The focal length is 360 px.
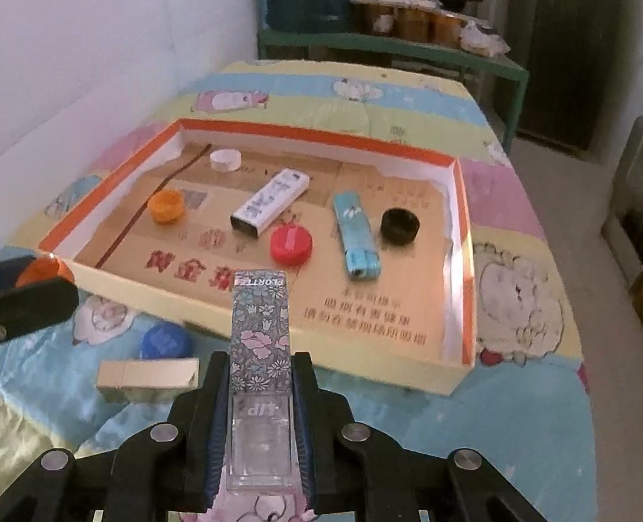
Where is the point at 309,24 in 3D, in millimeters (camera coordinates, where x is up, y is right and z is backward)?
(684, -9, -893)

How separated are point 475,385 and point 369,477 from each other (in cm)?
15.9

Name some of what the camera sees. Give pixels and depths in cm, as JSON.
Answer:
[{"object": "floral lip-product box", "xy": [260, 331], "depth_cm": 11.7}, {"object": "blue cap", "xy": [165, 341], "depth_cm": 19.1}, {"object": "white cap", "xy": [224, 160], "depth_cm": 33.1}, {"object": "blue box", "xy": [354, 235], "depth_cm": 26.2}, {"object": "orange cap", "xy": [165, 207], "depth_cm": 27.1}, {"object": "black cap", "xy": [400, 225], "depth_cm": 27.9}]

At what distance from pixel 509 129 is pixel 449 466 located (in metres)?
1.184

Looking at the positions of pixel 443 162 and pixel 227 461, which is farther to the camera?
pixel 443 162

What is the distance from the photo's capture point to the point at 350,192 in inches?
11.56

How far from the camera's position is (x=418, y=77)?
0.638 metres

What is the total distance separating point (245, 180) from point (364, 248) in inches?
5.50

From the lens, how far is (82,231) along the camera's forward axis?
0.254 meters

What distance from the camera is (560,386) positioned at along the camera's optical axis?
0.642 feet

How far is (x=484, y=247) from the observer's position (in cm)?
28.7

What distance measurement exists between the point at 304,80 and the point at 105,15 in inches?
13.65

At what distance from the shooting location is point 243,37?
31.49 inches

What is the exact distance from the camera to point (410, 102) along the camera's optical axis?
0.523 meters

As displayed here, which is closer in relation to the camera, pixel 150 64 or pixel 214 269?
pixel 214 269

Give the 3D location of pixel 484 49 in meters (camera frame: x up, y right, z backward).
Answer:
(0.611, 0.504, -0.862)

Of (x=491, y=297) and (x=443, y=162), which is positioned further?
(x=443, y=162)

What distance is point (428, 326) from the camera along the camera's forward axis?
8.86 inches
